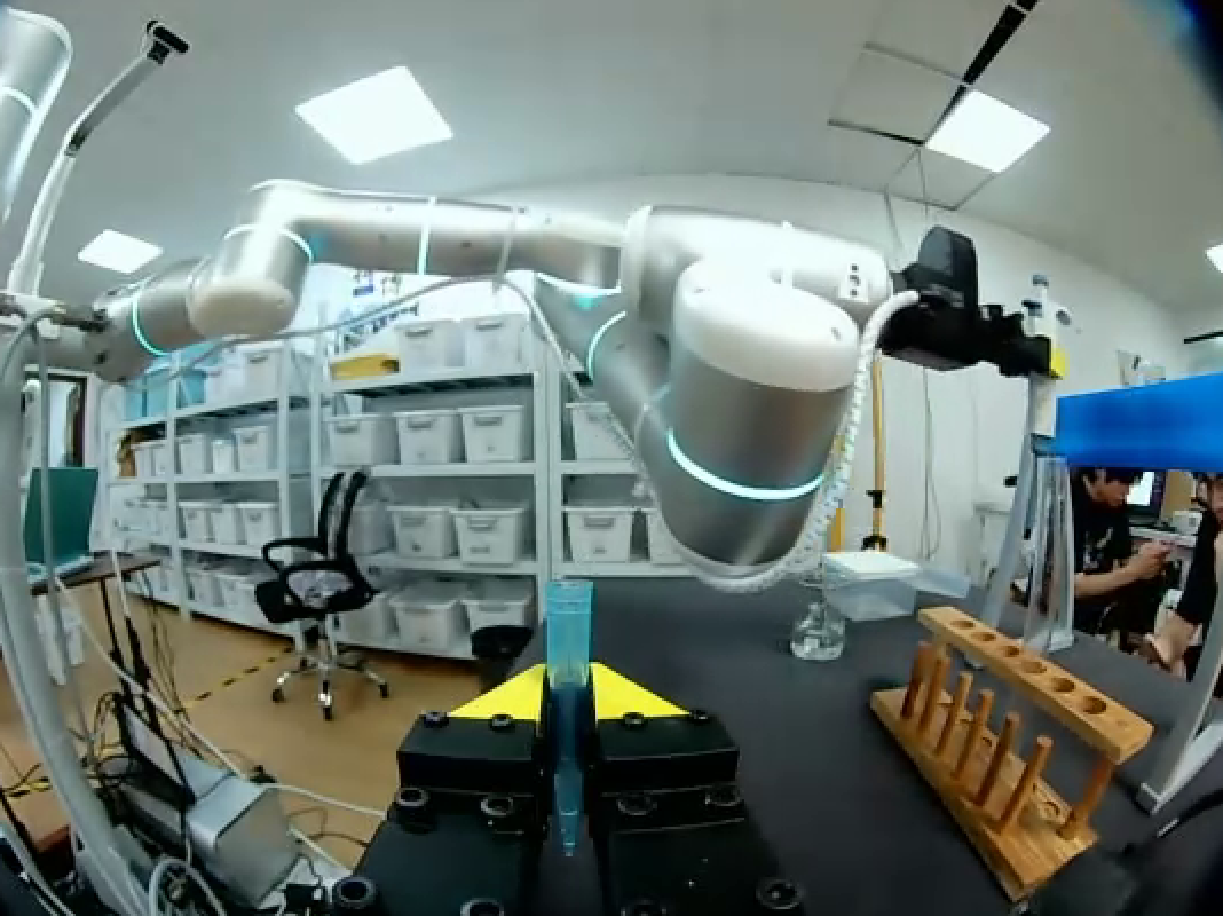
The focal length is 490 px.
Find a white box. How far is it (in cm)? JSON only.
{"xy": [498, 429], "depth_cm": 200.1}
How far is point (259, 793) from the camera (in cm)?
68.4
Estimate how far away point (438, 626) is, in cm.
205.1
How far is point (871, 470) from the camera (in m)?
2.169
